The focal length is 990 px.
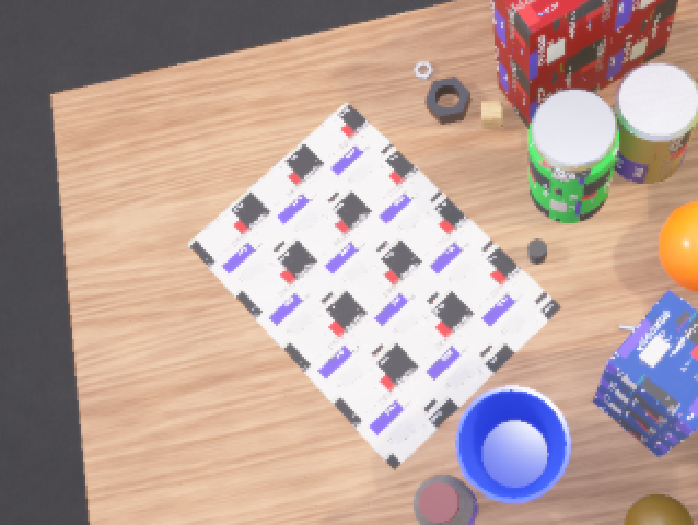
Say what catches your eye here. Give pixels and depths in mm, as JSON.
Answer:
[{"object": "bottle", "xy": [445, 506], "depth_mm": 752}, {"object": "cup", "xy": [513, 445], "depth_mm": 862}, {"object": "nut", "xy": [447, 112], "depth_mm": 944}]

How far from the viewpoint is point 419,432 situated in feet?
2.900

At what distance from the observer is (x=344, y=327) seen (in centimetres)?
92.4

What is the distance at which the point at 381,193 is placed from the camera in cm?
95.4

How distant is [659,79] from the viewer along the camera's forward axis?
2.690ft

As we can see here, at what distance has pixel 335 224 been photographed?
954 mm

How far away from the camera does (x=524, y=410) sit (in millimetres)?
831

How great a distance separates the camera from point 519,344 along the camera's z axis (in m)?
0.889

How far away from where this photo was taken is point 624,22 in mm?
836

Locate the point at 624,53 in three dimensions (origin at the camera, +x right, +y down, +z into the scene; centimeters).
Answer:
(25.5, -19.3, 89.4)
